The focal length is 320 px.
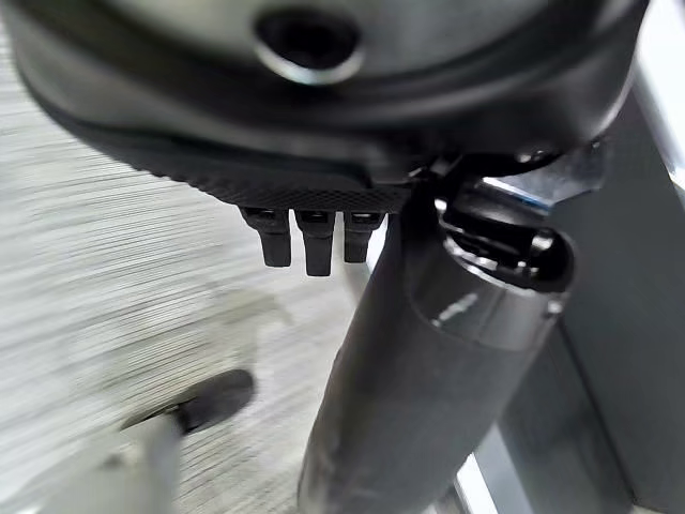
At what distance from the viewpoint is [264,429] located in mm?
590

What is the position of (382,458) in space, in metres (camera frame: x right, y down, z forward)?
(0.008, 0.060, 0.102)

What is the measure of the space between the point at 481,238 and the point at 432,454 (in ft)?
0.21

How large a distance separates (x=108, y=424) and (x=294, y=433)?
0.981ft

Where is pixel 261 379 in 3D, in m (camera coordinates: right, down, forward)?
(-0.179, 0.205, 0.603)

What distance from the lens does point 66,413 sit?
0.50m

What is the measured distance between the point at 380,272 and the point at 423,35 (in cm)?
5.7

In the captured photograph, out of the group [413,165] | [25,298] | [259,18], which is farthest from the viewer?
[25,298]

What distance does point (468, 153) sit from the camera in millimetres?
68

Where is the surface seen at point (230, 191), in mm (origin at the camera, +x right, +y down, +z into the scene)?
(-31, -19, 79)

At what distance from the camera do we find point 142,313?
558mm

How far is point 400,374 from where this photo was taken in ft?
0.30

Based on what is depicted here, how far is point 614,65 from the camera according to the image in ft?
0.15

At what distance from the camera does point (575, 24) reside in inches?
1.68

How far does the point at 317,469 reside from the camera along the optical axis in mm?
120

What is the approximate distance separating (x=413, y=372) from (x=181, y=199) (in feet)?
2.14

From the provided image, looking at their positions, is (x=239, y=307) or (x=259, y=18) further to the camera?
(x=239, y=307)

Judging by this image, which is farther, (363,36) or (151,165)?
(151,165)

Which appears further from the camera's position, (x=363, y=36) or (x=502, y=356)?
(x=502, y=356)

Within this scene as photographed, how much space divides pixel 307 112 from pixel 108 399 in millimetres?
651

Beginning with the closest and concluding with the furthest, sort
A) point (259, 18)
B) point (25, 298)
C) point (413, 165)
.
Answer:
point (259, 18)
point (413, 165)
point (25, 298)

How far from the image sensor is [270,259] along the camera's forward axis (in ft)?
0.52
